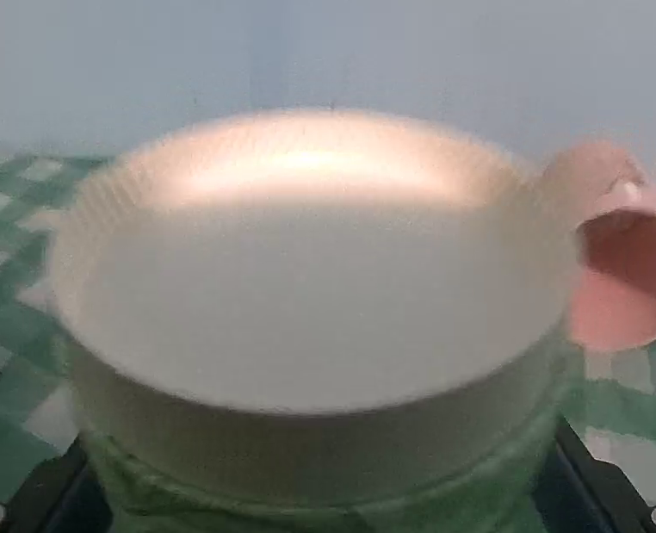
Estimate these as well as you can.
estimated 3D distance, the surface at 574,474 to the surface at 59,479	0.09 meters
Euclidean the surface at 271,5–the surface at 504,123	0.17 meters
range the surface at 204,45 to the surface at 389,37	0.13 meters
